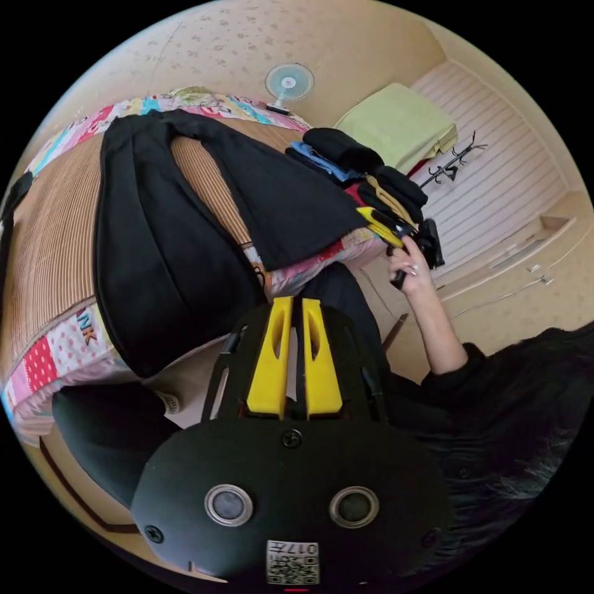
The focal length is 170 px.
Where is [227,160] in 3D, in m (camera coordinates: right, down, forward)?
(-0.186, -0.360, 0.330)

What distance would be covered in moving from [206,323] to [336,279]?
0.30 m

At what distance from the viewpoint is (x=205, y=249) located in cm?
24.9

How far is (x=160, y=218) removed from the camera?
221 mm

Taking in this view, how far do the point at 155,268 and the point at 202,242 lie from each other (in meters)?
0.09

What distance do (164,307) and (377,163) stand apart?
856 millimetres

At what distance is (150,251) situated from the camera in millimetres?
205

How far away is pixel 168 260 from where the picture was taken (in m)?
0.22

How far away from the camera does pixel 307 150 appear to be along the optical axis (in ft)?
1.62

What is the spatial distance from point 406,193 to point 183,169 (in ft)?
2.12

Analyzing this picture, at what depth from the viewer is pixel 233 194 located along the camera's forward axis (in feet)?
1.01

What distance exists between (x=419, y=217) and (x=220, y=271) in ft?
2.10

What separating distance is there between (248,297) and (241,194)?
22.2 centimetres

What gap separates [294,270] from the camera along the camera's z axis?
354 millimetres

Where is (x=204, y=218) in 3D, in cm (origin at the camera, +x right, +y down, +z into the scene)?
(-16.7, -14.5, 25.4)

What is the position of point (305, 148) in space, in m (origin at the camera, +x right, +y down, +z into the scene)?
(0.018, -0.566, 0.492)

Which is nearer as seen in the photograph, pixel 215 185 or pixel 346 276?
pixel 215 185

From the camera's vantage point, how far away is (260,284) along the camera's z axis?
0.31 meters

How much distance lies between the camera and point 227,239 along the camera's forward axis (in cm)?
27.0

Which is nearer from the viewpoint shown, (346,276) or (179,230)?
(179,230)
